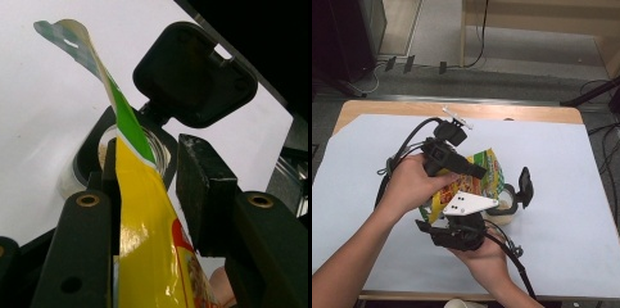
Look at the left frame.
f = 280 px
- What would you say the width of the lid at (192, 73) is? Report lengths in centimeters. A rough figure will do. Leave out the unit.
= 7
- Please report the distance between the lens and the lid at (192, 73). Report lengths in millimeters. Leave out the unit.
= 186
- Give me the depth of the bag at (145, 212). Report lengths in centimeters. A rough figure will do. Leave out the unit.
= 8
